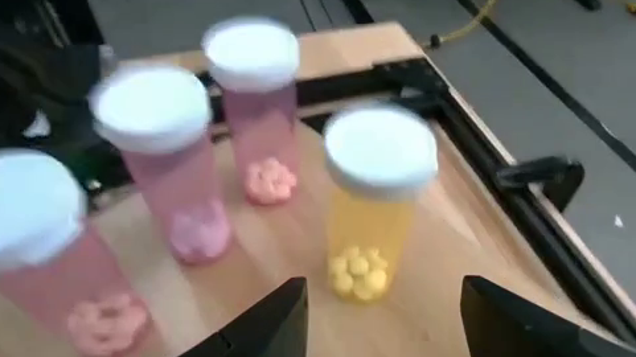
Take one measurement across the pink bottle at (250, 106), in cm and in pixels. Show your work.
Real span ≈ 6.3 cm
Edges: (250, 19), (250, 200)
Apparent span = 200 - 19 = 181 px
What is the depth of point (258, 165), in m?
0.15
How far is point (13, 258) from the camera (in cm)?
8.2
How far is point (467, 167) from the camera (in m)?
0.39
